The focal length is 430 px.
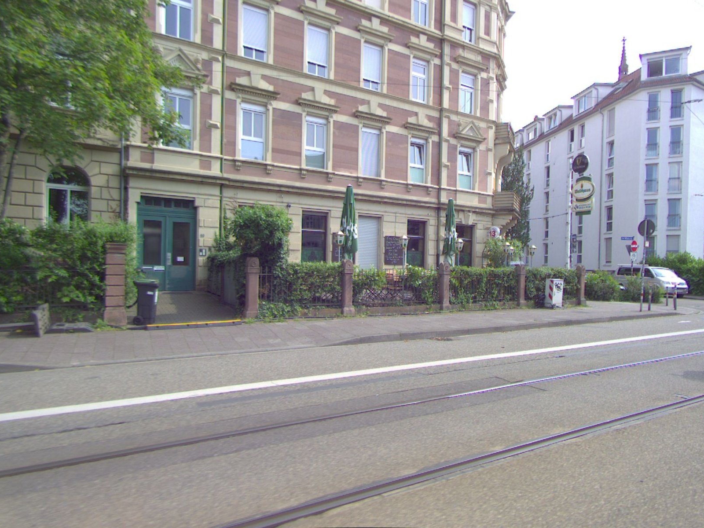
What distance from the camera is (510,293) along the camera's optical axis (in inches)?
606

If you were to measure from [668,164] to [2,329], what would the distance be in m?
40.3

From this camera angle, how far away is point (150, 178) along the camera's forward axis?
14.9m

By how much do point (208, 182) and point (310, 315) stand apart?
7.37 m

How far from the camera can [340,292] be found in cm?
1187

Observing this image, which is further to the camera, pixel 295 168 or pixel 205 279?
pixel 295 168

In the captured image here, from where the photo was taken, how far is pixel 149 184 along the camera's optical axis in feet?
48.7

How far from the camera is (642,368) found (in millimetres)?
6311

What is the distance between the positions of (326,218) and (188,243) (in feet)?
17.9

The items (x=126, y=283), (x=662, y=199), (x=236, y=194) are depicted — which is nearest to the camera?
(x=126, y=283)

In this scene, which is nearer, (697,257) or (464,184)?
(464,184)

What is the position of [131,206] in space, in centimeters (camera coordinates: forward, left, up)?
(1460, 728, 183)

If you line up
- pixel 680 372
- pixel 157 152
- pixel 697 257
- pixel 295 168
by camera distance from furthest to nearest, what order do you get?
pixel 697 257 → pixel 295 168 → pixel 157 152 → pixel 680 372

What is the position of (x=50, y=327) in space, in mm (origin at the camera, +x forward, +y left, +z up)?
(8370, 5678, -1153)

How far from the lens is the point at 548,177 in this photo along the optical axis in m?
45.9

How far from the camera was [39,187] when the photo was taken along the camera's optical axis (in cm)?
1352

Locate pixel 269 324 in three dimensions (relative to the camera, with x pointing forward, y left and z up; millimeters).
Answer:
(9703, 1825, -1299)

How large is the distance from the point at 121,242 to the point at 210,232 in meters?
6.62

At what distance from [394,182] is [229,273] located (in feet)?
32.7

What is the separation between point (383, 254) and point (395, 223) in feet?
5.07

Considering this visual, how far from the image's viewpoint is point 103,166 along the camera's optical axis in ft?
47.0

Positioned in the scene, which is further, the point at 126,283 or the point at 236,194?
the point at 236,194

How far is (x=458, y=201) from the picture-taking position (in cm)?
2132
